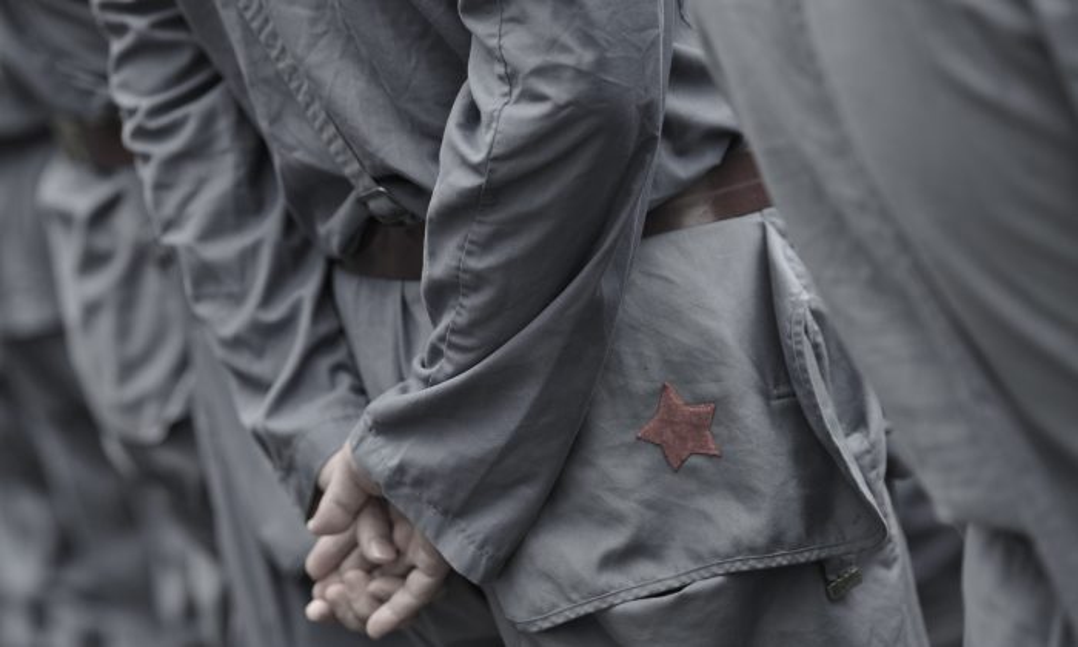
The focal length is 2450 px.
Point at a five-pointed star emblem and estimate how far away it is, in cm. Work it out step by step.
Location: (681, 429)
Edges: (659, 398), (707, 455)
Apparent size = sqrt((707 - 659)**2 + (455 - 398)**2) = 75 px
True size ~ 5.3 cm
Depth = focal length * true size / apparent size = 2450 * 5.3 / 75 = 173.1 cm
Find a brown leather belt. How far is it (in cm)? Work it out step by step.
Location: (661, 219)
Edges: (341, 262), (763, 188)
Apparent size = sqrt((763 - 341)**2 + (262 - 188)**2) = 428 px
True size ~ 31.4 cm
Depth = focal length * true size / apparent size = 2450 * 31.4 / 428 = 179.7 cm
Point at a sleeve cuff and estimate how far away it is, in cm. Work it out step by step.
Location: (421, 507)
Edges: (353, 430), (490, 578)
Apparent size = sqrt((490 - 353)**2 + (578 - 430)**2) = 202 px
True size ~ 14.6 cm
Depth = focal length * true size / apparent size = 2450 * 14.6 / 202 = 177.1 cm
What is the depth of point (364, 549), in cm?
189.5
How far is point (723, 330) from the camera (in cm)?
174.5
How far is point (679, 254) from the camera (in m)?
1.77
